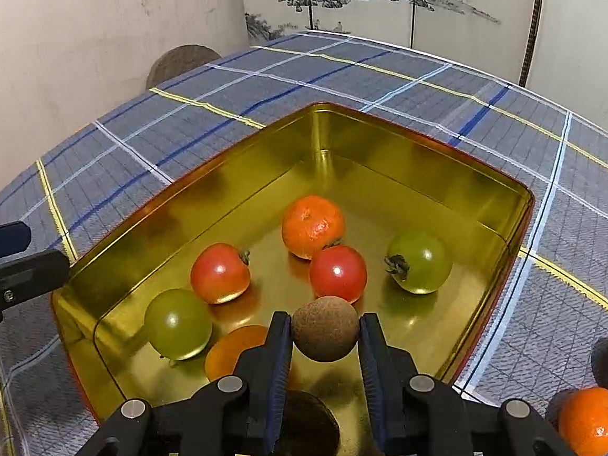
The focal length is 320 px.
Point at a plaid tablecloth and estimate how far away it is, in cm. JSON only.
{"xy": [588, 209], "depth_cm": 21.8}
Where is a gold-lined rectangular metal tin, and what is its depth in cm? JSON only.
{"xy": [493, 193], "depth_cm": 18.4}
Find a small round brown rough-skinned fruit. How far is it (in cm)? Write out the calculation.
Position in the image: (324, 328)
Opposite edges: (325, 296), (325, 362)
Size in the image = 362 - 296 = 66 px
Physical size ≈ 2.4 cm
Distance = focal length × physical size / size in the image = 320 × 2.4 / 66 = 11.6 cm
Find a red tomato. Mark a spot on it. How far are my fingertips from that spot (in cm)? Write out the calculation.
Where the fingertips would meet: pixel (324, 329), depth ≈ 12.9 cm
Red tomato: pixel (338, 273), depth ≈ 16.0 cm
Forward = object depth - fingertip depth = 16.0 - 12.9 = 3.1 cm
Right of the fingertips ≈ 0.7 cm
Down from the fingertips ≈ -2.0 cm
Total distance = √(forward² + right² + down²) = √(3.1² + 0.7² + (-2.0)²) = 3.8 cm
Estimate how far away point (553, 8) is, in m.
0.440
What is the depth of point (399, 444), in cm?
6.4
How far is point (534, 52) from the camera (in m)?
0.550
